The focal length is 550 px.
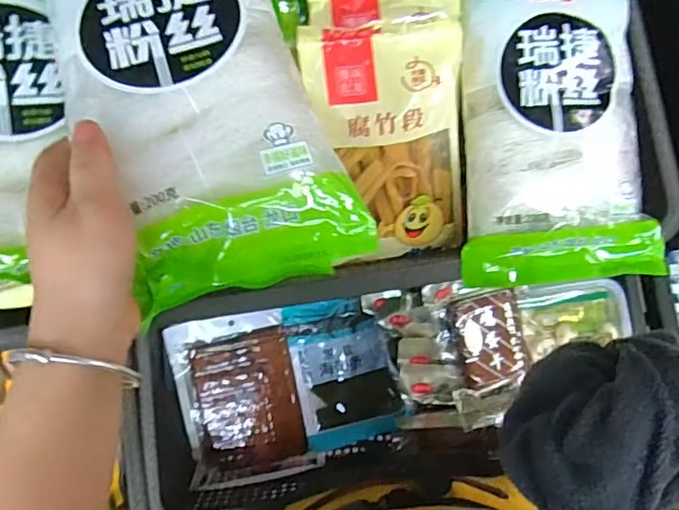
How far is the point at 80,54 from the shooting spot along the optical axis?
31.6 cm

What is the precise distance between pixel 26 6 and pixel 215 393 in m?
0.46

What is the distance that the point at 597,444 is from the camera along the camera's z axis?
0.790ft

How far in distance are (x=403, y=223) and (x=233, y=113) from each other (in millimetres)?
203

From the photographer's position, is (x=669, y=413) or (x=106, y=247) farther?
(x=106, y=247)

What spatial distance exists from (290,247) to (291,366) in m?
0.41

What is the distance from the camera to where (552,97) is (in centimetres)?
40.7

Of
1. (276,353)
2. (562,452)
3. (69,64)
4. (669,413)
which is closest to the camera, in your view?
(669,413)

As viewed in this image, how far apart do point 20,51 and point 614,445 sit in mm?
420

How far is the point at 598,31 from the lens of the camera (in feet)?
1.35

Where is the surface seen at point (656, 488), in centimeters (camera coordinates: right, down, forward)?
(13.7, 10.0, 23.5)

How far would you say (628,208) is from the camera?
41.3 centimetres

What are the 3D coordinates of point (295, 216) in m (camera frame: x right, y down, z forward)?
(-0.024, -0.021, 0.297)

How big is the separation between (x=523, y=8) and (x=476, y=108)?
8.1cm

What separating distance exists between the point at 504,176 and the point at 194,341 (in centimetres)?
43.2

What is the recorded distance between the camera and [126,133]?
30.2 cm

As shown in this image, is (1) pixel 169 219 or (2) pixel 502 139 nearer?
(1) pixel 169 219

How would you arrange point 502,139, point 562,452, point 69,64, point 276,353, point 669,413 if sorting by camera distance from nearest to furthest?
point 669,413 < point 562,452 < point 69,64 < point 502,139 < point 276,353

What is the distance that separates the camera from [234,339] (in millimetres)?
689

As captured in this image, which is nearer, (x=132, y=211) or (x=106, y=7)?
(x=132, y=211)

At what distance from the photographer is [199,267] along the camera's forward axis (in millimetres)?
311

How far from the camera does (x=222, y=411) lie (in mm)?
691

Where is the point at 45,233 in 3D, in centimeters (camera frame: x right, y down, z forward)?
(-14.2, -1.0, 27.0)
